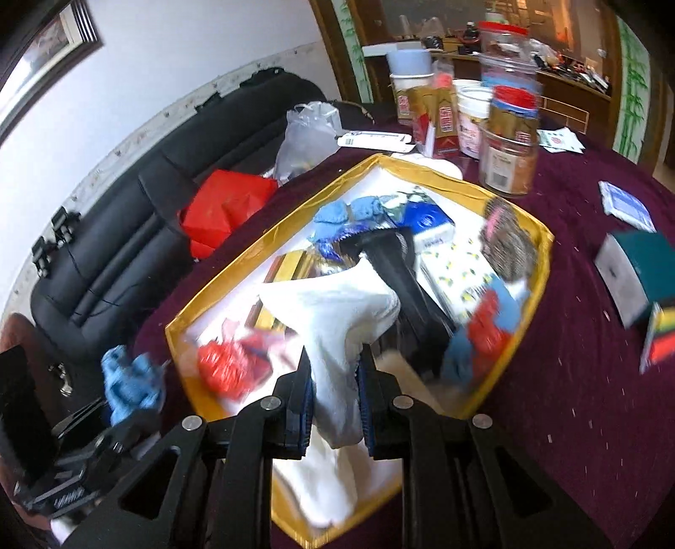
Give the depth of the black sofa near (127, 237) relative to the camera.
Around 78.4 centimeters.

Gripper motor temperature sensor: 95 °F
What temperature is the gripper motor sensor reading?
The gripper motor temperature sensor reads 95 °F.

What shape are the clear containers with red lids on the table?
Cylindrical

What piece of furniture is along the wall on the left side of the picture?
A black sofa

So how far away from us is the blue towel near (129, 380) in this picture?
Around 11.4 centimeters.

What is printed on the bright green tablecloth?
The tablecloth is dark purple, not green.

